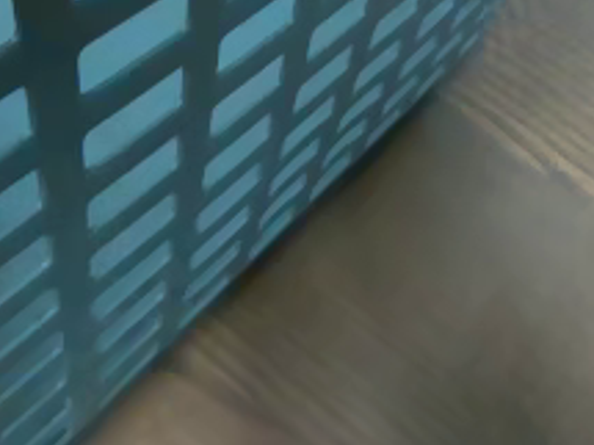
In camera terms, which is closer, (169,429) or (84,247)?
(84,247)

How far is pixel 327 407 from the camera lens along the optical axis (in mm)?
352

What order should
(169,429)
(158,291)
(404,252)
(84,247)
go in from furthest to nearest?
(404,252), (169,429), (158,291), (84,247)

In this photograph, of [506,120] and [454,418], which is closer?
[454,418]

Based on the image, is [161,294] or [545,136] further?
[545,136]

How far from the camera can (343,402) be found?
0.353 meters

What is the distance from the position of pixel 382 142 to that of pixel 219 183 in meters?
0.180

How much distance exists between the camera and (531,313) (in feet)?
1.253

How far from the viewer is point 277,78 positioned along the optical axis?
0.238 metres

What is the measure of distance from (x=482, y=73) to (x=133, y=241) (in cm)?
27.0

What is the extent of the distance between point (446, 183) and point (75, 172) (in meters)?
0.256

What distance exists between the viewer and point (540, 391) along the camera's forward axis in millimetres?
362

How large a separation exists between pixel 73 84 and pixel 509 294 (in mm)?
264

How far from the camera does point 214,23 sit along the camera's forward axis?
0.194m

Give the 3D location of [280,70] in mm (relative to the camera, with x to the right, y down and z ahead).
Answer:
(-3, -39, 237)

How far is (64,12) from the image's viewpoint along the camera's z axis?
5.71 inches

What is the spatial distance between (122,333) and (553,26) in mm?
309

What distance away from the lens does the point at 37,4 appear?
13.6 cm

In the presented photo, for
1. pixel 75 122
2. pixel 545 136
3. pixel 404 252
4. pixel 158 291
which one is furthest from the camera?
pixel 545 136

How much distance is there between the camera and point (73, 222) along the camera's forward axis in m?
0.199

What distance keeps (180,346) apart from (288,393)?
0.149 feet

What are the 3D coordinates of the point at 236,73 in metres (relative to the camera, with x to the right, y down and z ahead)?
(-0.013, -0.034, 0.216)

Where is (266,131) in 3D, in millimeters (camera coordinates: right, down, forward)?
(-7, -25, 258)
